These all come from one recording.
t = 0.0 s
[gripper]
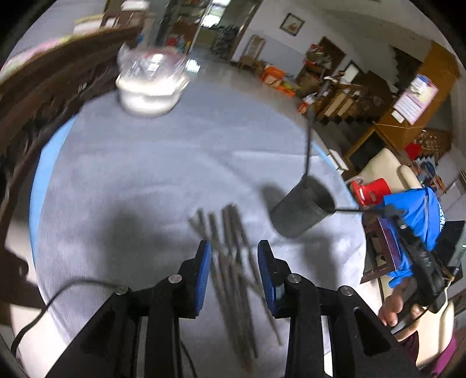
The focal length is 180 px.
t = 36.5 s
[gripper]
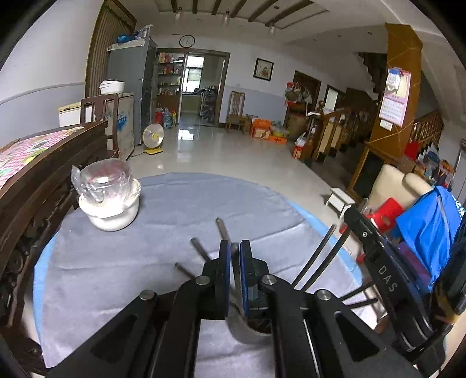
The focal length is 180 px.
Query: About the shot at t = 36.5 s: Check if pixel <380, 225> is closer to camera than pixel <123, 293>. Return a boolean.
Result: false
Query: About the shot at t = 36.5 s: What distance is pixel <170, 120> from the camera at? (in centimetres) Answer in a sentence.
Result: The depth is 349.3 cm.
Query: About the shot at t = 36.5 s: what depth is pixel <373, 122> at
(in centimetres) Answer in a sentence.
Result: Pixel <373, 122> sits about 255.1 cm away.
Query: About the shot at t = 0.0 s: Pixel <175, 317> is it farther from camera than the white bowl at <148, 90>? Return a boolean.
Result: false
